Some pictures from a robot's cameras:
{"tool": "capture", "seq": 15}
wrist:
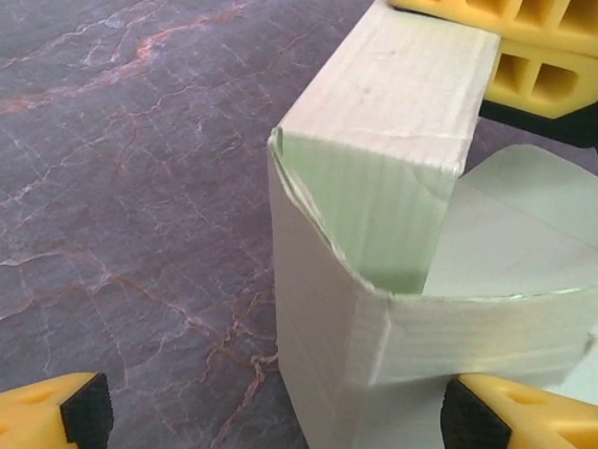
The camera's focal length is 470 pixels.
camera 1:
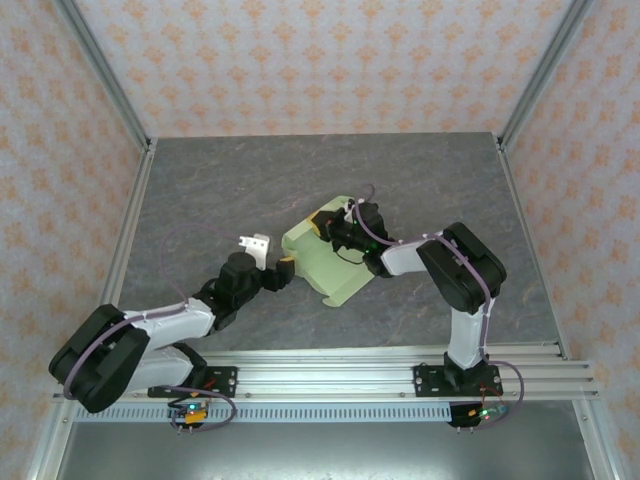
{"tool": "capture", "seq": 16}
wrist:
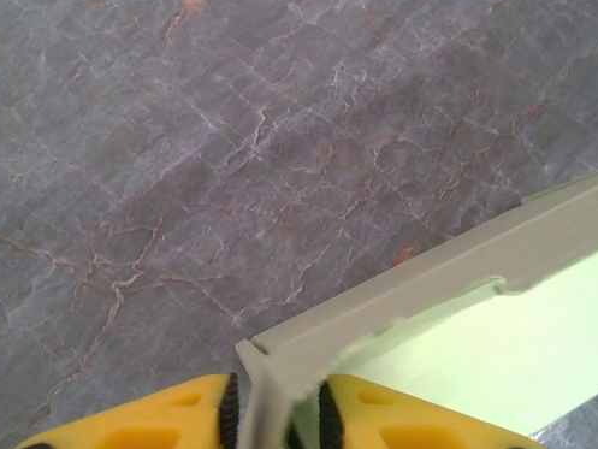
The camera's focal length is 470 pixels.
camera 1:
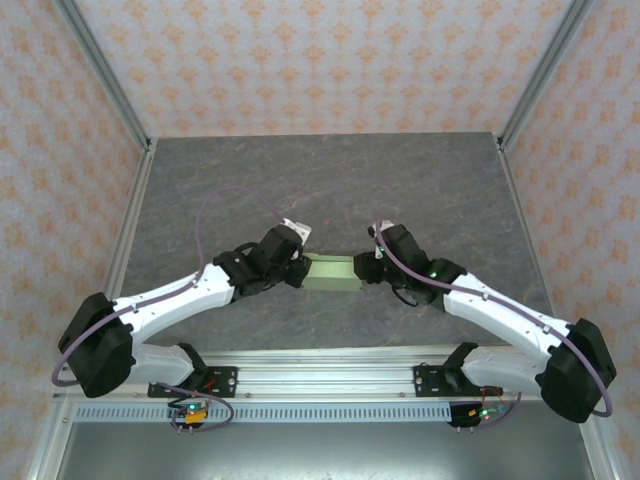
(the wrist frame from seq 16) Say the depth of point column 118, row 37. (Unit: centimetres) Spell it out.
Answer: twenty-three centimetres
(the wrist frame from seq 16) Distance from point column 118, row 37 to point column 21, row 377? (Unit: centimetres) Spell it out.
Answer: sixteen centimetres
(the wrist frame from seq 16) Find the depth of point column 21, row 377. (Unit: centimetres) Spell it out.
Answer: nineteen centimetres
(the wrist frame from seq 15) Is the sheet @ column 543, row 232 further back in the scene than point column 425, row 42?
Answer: yes
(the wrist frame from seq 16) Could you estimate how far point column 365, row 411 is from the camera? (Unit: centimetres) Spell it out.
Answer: seven centimetres
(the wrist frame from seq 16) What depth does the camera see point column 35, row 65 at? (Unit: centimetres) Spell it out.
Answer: twenty-two centimetres
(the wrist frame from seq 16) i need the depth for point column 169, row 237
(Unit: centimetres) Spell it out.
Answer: twenty-one centimetres
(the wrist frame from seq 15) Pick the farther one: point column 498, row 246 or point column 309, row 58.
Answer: point column 309, row 58
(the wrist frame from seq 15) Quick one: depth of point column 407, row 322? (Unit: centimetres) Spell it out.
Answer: eight centimetres
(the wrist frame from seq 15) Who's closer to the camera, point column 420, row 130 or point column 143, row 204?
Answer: point column 420, row 130
